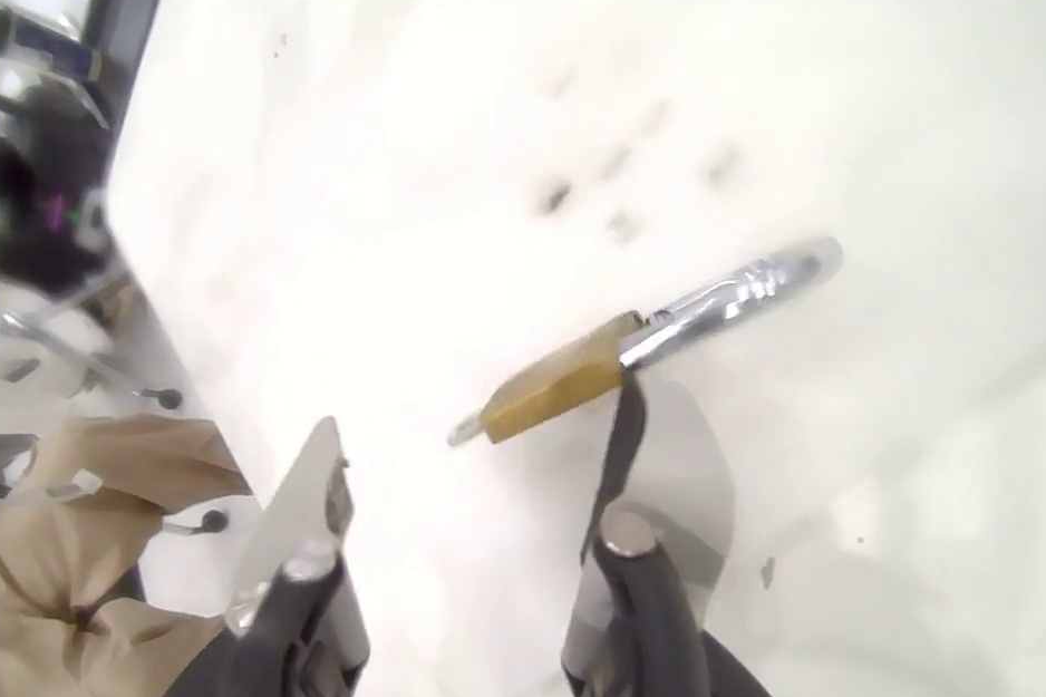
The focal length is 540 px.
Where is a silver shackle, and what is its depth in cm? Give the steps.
Position in the image: (746, 294)
Opposite edges: (620, 355), (840, 245)
Size in pixels = √((840 − 620)² + (355 − 245)²) = 246 px
True size ≈ 5.6 cm
Distance = focal length × true size / size in pixels = 540 × 5.6 / 246 = 12.3 cm
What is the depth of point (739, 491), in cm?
13.4
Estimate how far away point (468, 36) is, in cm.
18.4
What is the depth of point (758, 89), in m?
0.128
